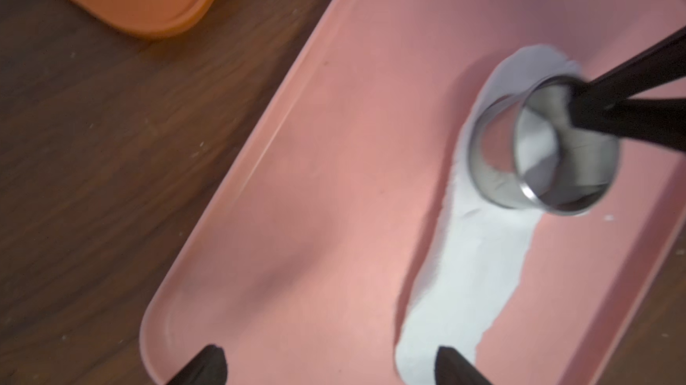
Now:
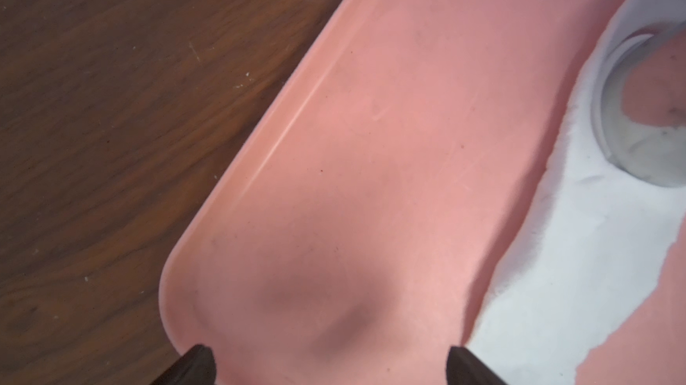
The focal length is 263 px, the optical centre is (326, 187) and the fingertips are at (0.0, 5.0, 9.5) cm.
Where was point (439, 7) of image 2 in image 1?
[357, 84]
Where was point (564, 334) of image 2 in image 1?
[463, 326]
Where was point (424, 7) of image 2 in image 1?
[345, 85]
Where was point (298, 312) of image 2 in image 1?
[264, 337]
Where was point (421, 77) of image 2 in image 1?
[346, 140]
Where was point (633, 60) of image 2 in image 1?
[490, 124]
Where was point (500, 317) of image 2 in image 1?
[418, 321]
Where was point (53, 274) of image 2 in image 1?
[29, 338]
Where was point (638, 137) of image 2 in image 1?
[500, 179]
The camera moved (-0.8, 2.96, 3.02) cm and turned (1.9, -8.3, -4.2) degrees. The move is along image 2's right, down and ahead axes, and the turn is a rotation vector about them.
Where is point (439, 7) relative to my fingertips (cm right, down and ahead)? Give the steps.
Match in image 1: (357, 84)
Lens distortion: small
Corrected for the turn = (357, 84) rotated by (-1.9, 8.3, 4.2) degrees = (403, 95)
Shift in y = 95 - 7 = 88 px
Pixels from centre = 95 - 187 = -92 px
Depth = (focal length * move down - pixels from centre * move ahead) / shift = (263 * 2.96 - (-92) * 3.02) / 88 = (778.48 - (-277.84)) / 88 = 1056.32 / 88 = 12.0 cm
Right of the camera: about 5.2 cm
Down from the camera: about -7.7 cm
Offset = (right, down, depth) - fingertips = (5.2, -7.7, 12.0) - (0.0, 5.0, 9.5) = (5.2, -12.7, 2.5) cm
Between the fingers? no
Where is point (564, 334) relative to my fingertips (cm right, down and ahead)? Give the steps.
Match in image 1: (463, 326)
Lens distortion: small
Corrected for the turn = (463, 326) rotated by (-1.9, 8.3, 4.2) degrees = (507, 363)
Shift in x = 507 - 564 = -57 px
Pixels from centre = 507 - 326 = 181 px
Depth = (focal length * move right - pixels from centre * move ahead) / shift = (263 * (-0.8) - 181 * 3.02) / (-57) = (-210.4 - 546.62) / (-57) = -757.02 / (-57) = 13.3 cm
Right of the camera: about 12.1 cm
Down from the camera: about 7.0 cm
Offset = (right, down, depth) - fingertips = (12.1, 7.0, 13.3) - (0.0, 5.0, 9.5) = (12.1, 2.0, 3.8) cm
Between the fingers? no
